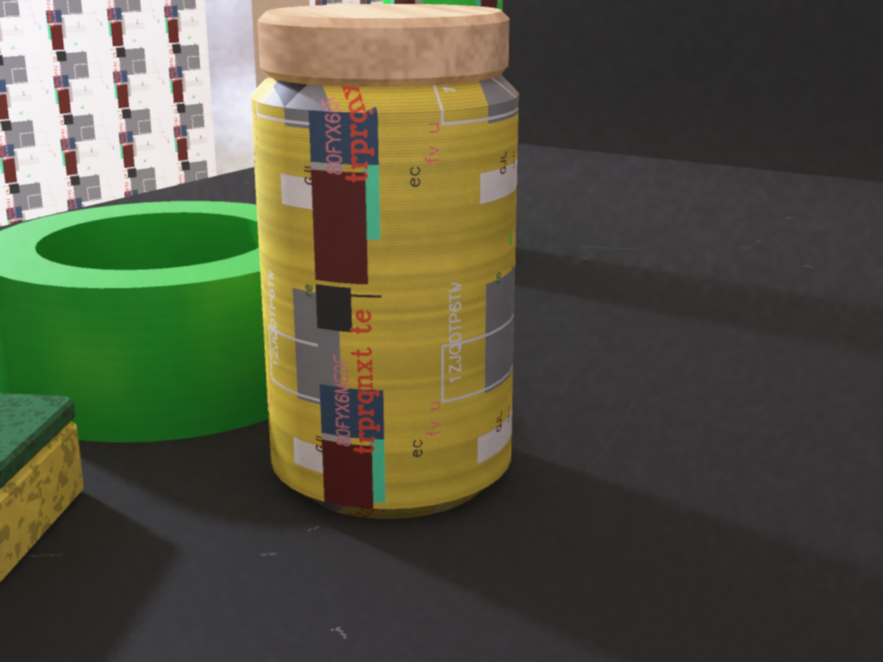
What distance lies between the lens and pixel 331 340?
0.889ft

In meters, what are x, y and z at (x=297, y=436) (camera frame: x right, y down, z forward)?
(-0.037, 0.027, 0.286)

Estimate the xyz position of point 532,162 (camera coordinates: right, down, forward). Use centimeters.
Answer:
(6.1, -11.3, 75.5)

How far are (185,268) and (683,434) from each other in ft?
0.518

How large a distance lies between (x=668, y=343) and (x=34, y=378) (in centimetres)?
22.1

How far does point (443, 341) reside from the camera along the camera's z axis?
272 millimetres

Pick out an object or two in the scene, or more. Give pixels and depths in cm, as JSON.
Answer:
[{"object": "jar", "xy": [387, 252], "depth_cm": 26.1}]

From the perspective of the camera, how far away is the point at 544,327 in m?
0.434

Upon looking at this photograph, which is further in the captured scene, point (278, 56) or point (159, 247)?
point (159, 247)

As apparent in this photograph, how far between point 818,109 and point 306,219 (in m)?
0.576

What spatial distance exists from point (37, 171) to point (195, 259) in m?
3.030

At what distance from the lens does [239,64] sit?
2157 millimetres

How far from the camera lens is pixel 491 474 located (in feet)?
0.968

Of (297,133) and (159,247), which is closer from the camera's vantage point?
(297,133)

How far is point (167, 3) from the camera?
333.7 centimetres

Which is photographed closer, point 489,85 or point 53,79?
point 489,85

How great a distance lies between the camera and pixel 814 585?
0.854 feet

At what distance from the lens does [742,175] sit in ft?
2.339
